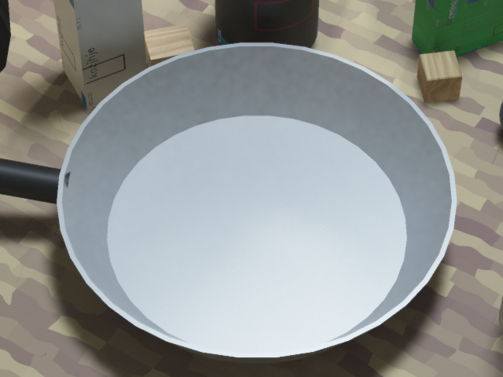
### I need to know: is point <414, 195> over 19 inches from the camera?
yes

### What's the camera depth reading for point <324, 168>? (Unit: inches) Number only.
41

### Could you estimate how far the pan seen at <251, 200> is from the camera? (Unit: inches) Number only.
41

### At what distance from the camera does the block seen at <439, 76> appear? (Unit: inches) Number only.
42

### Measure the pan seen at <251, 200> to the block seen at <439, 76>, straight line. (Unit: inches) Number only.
6

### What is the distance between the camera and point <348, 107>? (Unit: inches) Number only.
42

